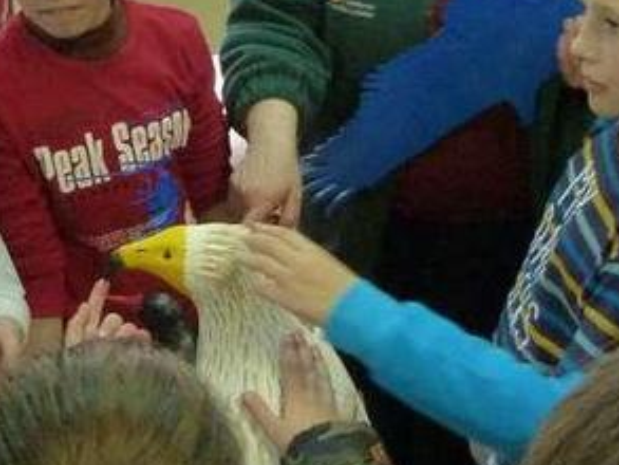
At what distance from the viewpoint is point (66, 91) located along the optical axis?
1.57m

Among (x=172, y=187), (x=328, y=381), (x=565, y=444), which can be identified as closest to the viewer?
(x=565, y=444)

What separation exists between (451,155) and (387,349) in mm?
589

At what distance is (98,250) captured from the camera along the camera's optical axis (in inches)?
65.7

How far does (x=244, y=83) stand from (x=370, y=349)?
57cm

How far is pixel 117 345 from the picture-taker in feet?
3.43

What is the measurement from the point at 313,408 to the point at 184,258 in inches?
8.8

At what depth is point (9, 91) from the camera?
1.56 m

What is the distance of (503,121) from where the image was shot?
1.76 m

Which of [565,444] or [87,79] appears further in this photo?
[87,79]

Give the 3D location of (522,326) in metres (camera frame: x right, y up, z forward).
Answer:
(0.25, -0.11, 1.52)

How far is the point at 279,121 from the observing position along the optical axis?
167 cm

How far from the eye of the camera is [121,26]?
63.8 inches

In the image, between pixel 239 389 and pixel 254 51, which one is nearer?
pixel 239 389

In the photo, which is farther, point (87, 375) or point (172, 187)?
point (172, 187)

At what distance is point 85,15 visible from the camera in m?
1.56

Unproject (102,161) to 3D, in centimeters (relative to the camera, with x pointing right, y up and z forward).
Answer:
(-26, 9, 161)

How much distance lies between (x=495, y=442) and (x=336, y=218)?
0.62m

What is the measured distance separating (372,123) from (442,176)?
135 mm

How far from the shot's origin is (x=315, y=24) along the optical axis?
1.78 meters

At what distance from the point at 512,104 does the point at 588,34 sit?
0.93 feet

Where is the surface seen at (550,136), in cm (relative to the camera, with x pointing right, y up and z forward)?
(33, 13, 177)

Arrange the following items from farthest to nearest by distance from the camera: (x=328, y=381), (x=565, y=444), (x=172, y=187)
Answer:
(x=172, y=187), (x=328, y=381), (x=565, y=444)
